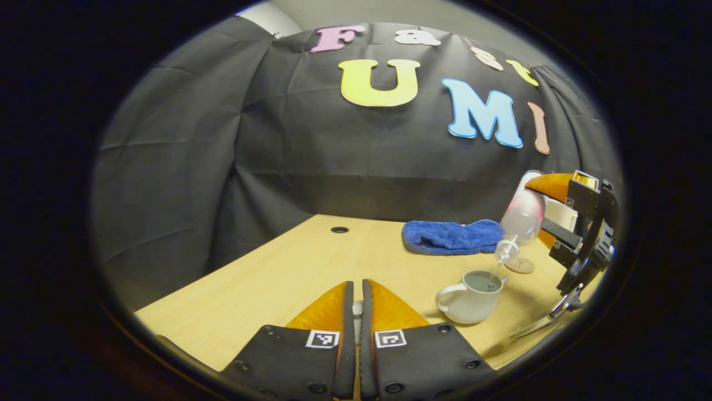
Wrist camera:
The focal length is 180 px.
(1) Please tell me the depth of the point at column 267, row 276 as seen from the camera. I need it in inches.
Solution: 10.1
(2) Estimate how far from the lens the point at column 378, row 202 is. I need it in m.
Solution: 0.653
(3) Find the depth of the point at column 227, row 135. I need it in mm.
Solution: 583
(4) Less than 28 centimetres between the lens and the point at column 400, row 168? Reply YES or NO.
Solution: NO
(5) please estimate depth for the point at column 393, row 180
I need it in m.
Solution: 0.619
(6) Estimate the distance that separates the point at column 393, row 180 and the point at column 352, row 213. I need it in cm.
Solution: 21.1
